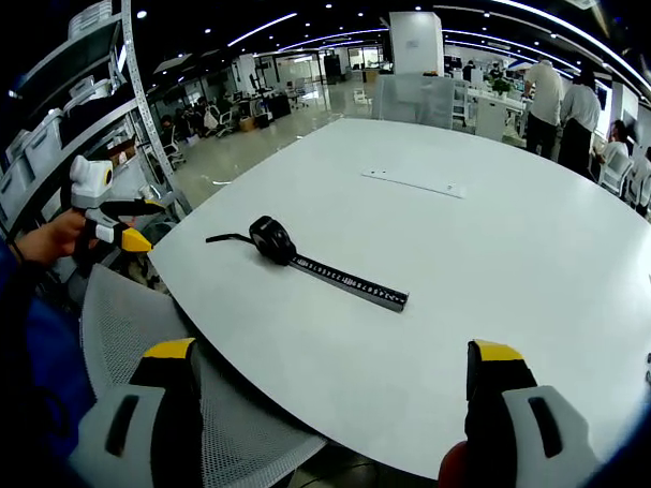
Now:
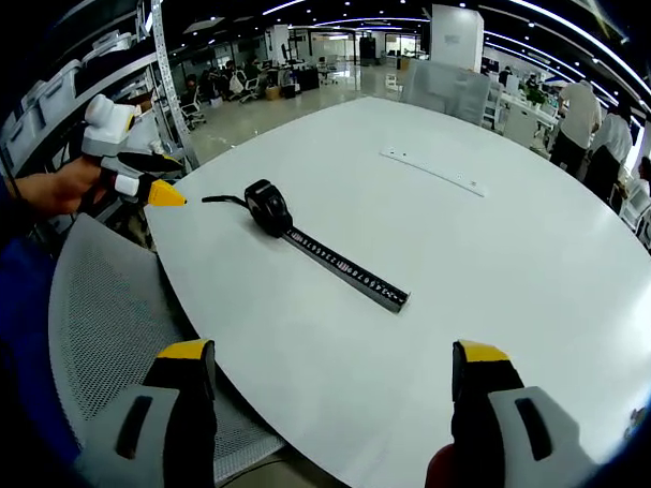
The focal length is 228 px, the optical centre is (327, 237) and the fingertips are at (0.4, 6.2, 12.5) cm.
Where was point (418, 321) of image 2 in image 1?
[423, 318]
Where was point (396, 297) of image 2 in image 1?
[397, 299]
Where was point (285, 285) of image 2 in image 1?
[299, 305]
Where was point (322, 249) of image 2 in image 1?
[327, 269]
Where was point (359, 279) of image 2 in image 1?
[364, 289]
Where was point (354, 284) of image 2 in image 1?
[360, 295]
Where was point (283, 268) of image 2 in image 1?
[293, 291]
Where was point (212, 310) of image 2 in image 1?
[237, 337]
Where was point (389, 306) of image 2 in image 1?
[393, 307]
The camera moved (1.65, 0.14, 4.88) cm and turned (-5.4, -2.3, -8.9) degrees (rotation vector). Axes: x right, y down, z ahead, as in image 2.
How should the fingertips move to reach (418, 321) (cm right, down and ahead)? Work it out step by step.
Same point in image 1: (423, 318)
Lens distortion: too large to triangulate
Estimated depth ≈ 27.1 cm
Right of the camera ≈ 12.1 cm
Down from the camera ≈ 11.1 cm
Offset = (right, down, depth) − fingertips = (12.1, 11.1, 27.1) − (0.4, 6.2, 12.5) = (11.7, 4.9, 14.6) cm
Would closing now pinch that exact spot? no
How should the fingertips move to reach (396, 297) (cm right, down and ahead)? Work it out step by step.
Same point in image 1: (397, 299)
Lens distortion: small
With the camera's turn undone = (397, 299) rotated by (5.4, 2.3, 8.9) degrees = (397, 288)
Parallax in y = 288 − 297 = -9 px, too small to triangulate
Estimated depth ≈ 28.0 cm
Right of the camera ≈ 9.0 cm
Down from the camera ≈ 7.8 cm
Offset = (right, down, depth) − fingertips = (9.0, 7.8, 28.0) − (0.4, 6.2, 12.5) = (8.6, 1.6, 15.5) cm
Would closing now pinch that exact spot? no
